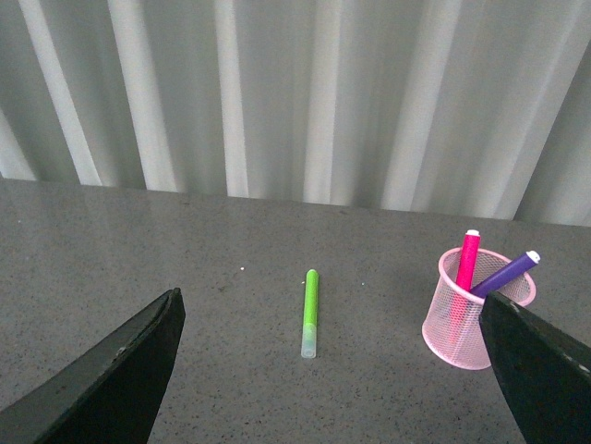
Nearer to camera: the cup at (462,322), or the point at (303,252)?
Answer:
cup at (462,322)
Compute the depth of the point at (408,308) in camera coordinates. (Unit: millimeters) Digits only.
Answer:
458
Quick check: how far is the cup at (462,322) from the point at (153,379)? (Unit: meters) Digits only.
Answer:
0.344
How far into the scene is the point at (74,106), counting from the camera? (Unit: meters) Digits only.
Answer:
0.606
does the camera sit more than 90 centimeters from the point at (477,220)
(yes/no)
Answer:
No.
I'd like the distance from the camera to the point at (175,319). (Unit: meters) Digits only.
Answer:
0.095
